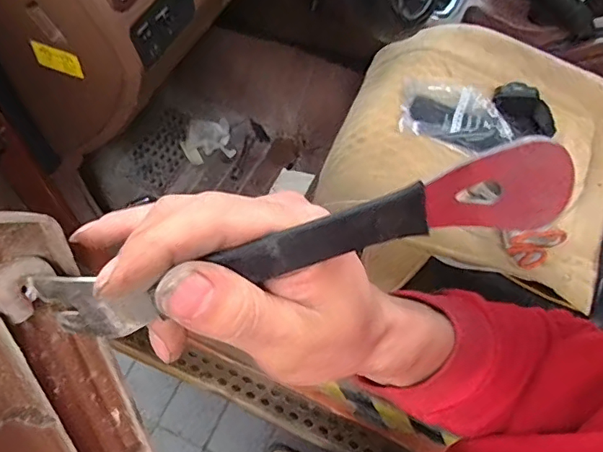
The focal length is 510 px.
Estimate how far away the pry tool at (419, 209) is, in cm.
18.3
